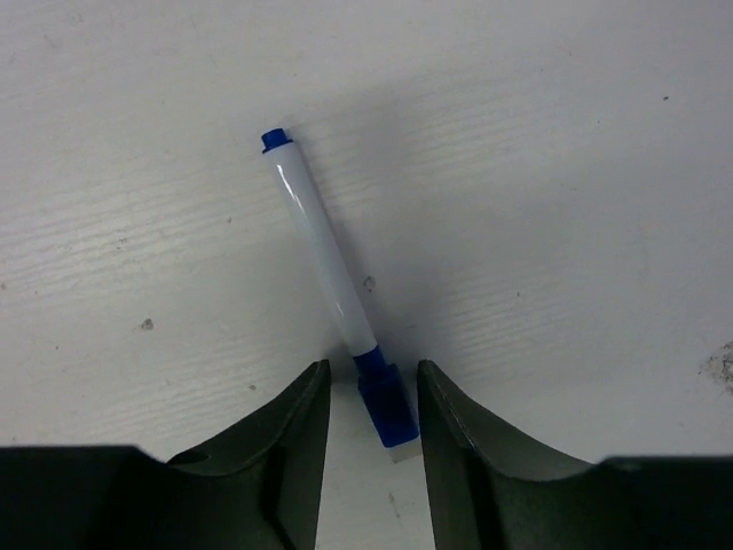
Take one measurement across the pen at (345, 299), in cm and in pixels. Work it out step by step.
Actual span ≈ 10.4 cm
Edge pixels: (276, 129), (403, 442)
Apparent span = √((403 - 276)² + (442 - 129)²) = 338 px
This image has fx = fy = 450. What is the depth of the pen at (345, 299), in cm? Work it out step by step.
Depth = focal length · actual span / apparent span = 450 · 10.4 / 338 = 13.8 cm
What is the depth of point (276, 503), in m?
0.061
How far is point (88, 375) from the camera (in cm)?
15.0
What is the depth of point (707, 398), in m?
0.152
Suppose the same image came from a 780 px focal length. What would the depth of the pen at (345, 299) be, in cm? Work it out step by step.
Depth = focal length · actual span / apparent span = 780 · 10.4 / 338 = 24.0 cm
